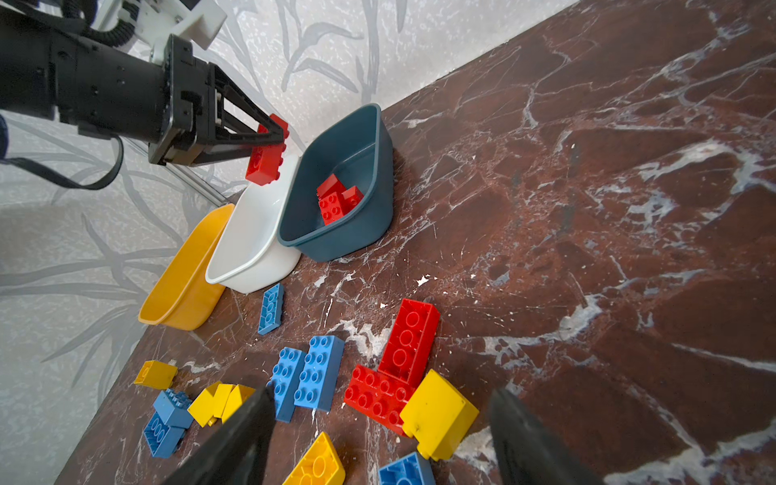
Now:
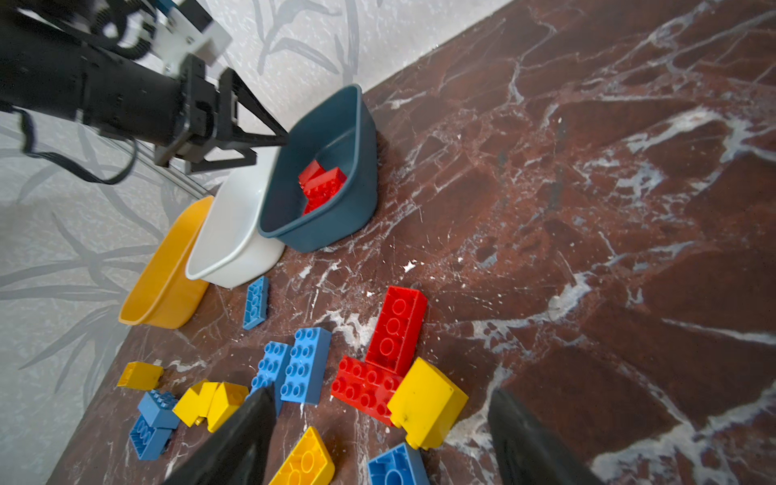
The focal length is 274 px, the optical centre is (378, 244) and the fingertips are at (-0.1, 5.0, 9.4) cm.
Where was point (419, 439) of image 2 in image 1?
[430, 448]
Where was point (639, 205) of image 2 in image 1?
[650, 232]
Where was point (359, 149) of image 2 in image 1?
[377, 165]
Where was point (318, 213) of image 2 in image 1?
[336, 225]
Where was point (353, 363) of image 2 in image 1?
[366, 372]
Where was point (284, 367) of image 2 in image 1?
[298, 372]
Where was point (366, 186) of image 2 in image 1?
[383, 201]
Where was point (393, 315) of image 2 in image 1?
[406, 327]
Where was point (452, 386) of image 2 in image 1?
[463, 399]
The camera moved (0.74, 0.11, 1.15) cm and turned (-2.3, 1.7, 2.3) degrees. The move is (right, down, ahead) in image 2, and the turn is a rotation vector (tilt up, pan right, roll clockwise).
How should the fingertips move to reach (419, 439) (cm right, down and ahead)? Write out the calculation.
Same point in image 1: (430, 448)
Lens distortion: small
Corrected for the turn = (430, 448) rotated by (2.3, -1.7, -2.3) degrees = (428, 428)
Disparity in y = 428 − 439 = -11 px
Pixels from centre = 428 − 244 = 184 px
Depth = (focal length × move down − pixels from centre × move ahead) / disparity = (274 × 0.11 − 184 × 1.15) / (-11) = (30.14 − 211.6) / (-11) = -181.46 / (-11) = 16.5 cm
Right of the camera ≈ 2.5 cm
Down from the camera ≈ 11.0 cm
From the fingertips = (right, down, depth) − fingertips = (2.5, 11.0, 16.5) − (-0.1, 5.0, 9.4) = (2.6, 6.0, 7.1) cm
Would closing now pinch that exact spot? no
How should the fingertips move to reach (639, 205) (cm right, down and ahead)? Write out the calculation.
Same point in image 1: (650, 232)
Lens distortion: small
Corrected for the turn = (650, 232) rotated by (2.3, -1.7, -2.3) degrees = (634, 211)
Disparity in y = 211 − 205 = 6 px, too small to triangulate
Depth ≈ 19.2 cm
Right of the camera ≈ 18.4 cm
Down from the camera ≈ -2.6 cm
From the fingertips = (right, down, depth) − fingertips = (18.4, -2.6, 19.2) − (-0.1, 5.0, 9.4) = (18.5, -7.6, 9.8) cm
Would closing now pinch that exact spot? no
